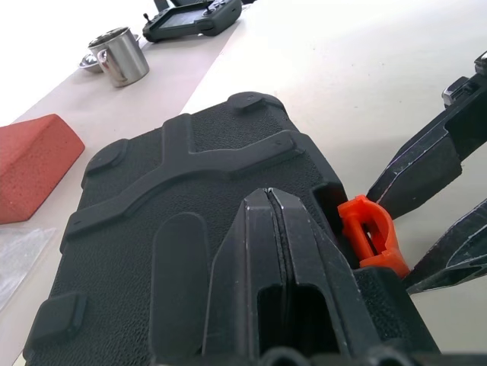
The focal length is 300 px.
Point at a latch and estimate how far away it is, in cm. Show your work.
Position in the image: (367, 232)
Edge pixels: (354, 249), (394, 229)
Span in the image = sqrt((394 - 354)**2 + (249 - 229)**2) = 45 px
Physical span ~ 1.5 cm
Distance = focal length * physical span / span in the image = 300 * 1.5 / 45 = 10.0 cm
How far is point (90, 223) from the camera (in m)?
0.162
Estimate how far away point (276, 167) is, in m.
0.135
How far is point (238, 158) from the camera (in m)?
0.145
